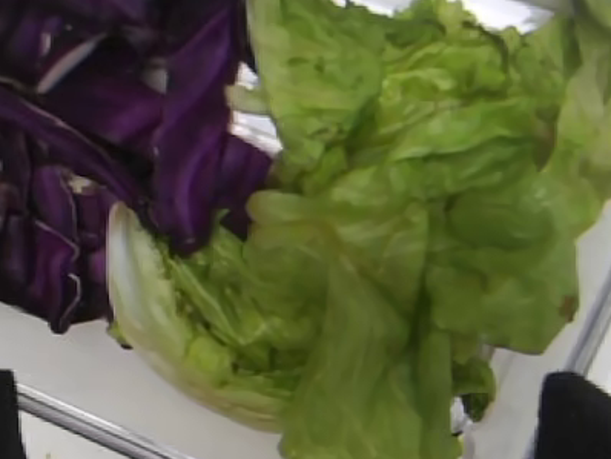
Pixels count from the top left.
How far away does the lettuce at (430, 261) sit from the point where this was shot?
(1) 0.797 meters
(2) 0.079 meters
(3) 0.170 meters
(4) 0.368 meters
3
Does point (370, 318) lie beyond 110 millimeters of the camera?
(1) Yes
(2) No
1
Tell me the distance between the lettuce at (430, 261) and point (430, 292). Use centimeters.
0.7 centimeters
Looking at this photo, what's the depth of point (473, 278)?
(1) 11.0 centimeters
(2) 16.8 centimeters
2
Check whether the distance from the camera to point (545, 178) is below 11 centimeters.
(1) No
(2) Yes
1
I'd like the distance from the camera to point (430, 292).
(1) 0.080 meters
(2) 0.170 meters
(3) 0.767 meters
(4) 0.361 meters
2
